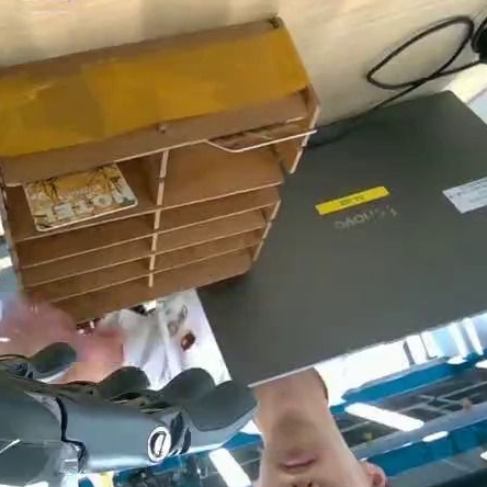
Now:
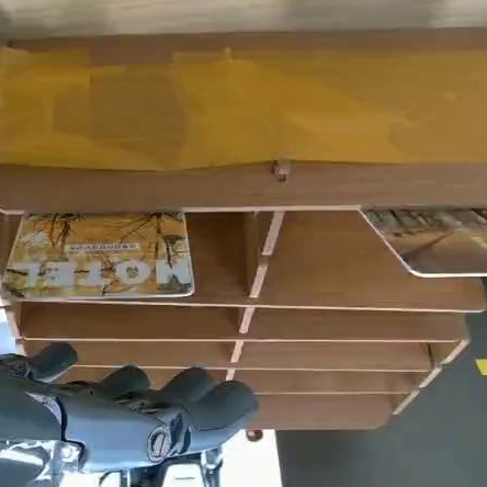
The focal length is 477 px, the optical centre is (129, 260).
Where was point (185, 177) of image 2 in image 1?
[110, 141]
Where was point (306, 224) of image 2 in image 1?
[178, 152]
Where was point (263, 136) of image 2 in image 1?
[147, 109]
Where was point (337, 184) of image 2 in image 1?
[192, 129]
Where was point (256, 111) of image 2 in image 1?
[139, 94]
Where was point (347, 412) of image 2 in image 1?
[226, 267]
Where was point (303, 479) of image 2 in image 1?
[210, 320]
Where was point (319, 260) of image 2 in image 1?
[190, 173]
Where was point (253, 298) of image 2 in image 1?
[159, 205]
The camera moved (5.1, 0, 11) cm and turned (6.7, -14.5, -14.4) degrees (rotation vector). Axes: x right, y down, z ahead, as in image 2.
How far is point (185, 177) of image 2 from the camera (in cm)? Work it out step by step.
In image 1: (110, 141)
Lens distortion: small
With the camera's turn undone = (110, 141) rotated by (-6.7, 14.5, 14.4) degrees = (254, 210)
Shift in x = 254 − 185 = 69 px
Pixels from centre = 254 − 129 = 125 px
Depth = (focal length × move right − pixels from centre × move ahead) ÷ shift = (477 × 5.1 − 125 × 11) ÷ 69 = (2432.7 − 1375) ÷ 69 = 1057.7 ÷ 69 = 15.3 cm
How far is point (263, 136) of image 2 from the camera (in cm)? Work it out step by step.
In image 1: (147, 109)
Lens distortion: small
With the camera's turn undone = (147, 109) rotated by (-6.7, 14.5, 14.4) degrees = (300, 187)
Shift in y = 187 − 136 = 51 px
Pixels from centre = 187 − 260 = -73 px
Depth = (focal length × move down − pixels from centre × move ahead) ÷ shift = (477 × 0 − (-73) × 11) ÷ 51 = (0 − (-803)) ÷ 51 = 803 ÷ 51 = 15.7 cm
